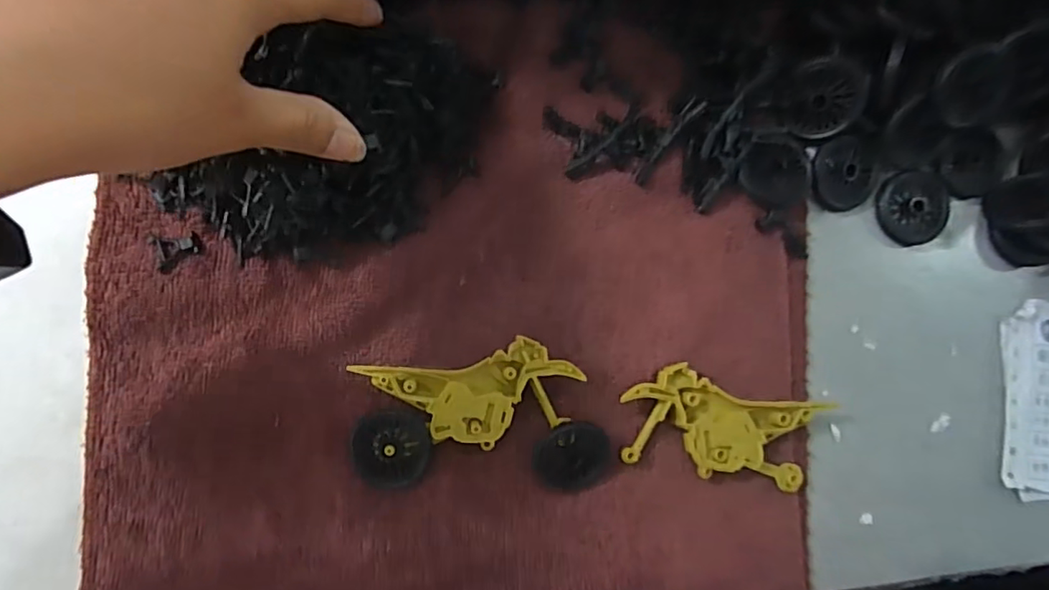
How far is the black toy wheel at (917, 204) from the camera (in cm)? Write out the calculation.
Edge pixels: (912, 169), (912, 246)
Actual size ≈ 4.1 cm
Size in pixels = 246 − 169 = 77 px
Focal length ≈ 580 px
Distance = focal length × actual size ÷ size in pixels = 580 × 4.1 ÷ 77 = 30.9 cm
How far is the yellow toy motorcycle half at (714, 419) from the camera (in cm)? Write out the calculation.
Edge pixels: (622, 393), (803, 426)
Actual size ≈ 9.1 cm
Size in pixels = √((803 − 622)² + (426 − 393)²) = 184 px
Distance = focal length × actual size ÷ size in pixels = 580 × 9.1 ÷ 184 = 28.7 cm
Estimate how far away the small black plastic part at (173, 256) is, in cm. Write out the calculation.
Edge pixels: (156, 256), (203, 243)
Actual size ≈ 2.3 cm
Size in pixels = √((203 − 156)² + (256 − 243)²) = 49 px
Distance = focal length × actual size ÷ size in pixels = 580 × 2.3 ÷ 49 = 27.2 cm
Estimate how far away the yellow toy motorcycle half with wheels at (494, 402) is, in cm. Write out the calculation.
Edge pixels: (350, 442), (611, 442)
Actual size ≈ 12.5 cm
Size in pixels = 611 − 350 = 261 px
Distance = focal length × actual size ÷ size in pixels = 580 × 12.5 ÷ 261 = 27.8 cm
